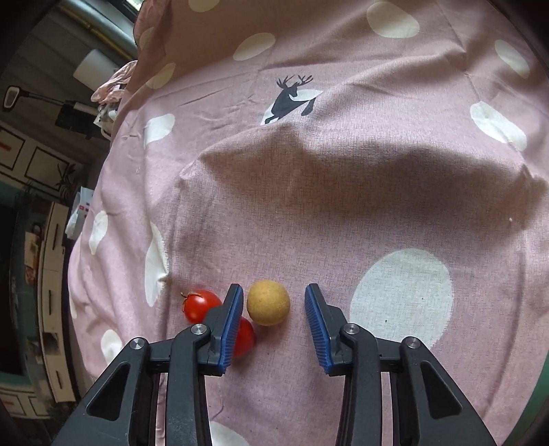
**What's the range from the camera to the spot at pixel (256, 160)? Round it.**
Approximately 13 centimeters

**I'm wondering how far the tomatoes at (201, 305) is from the spot at pixel (190, 90). Round it.**
Approximately 29 centimeters

**I'm wondering how far the spot at pixel (341, 341) is from the spot at pixel (138, 250). Round it.**
Approximately 20 centimeters

